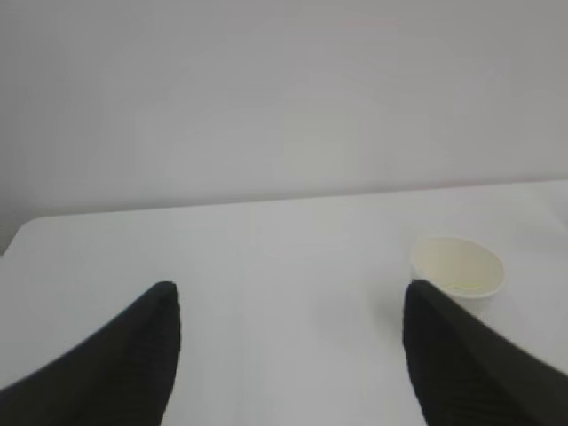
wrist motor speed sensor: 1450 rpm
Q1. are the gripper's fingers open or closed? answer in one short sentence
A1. the gripper is open.

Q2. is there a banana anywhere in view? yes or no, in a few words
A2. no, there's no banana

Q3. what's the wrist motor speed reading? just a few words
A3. 1450 rpm

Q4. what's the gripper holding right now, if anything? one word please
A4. nothing

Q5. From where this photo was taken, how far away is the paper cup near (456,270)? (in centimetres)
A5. Judging by eye, the paper cup near (456,270) is 47.2 cm from the camera.

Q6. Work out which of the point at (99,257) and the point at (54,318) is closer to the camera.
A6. Of the point at (54,318) and the point at (99,257), the one nearer the lens is the point at (54,318).

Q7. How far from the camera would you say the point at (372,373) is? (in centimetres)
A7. In this image, the depth of the point at (372,373) is roughly 45.5 cm.

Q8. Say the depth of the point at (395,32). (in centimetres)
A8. Judging by eye, the point at (395,32) is 59.7 cm from the camera.

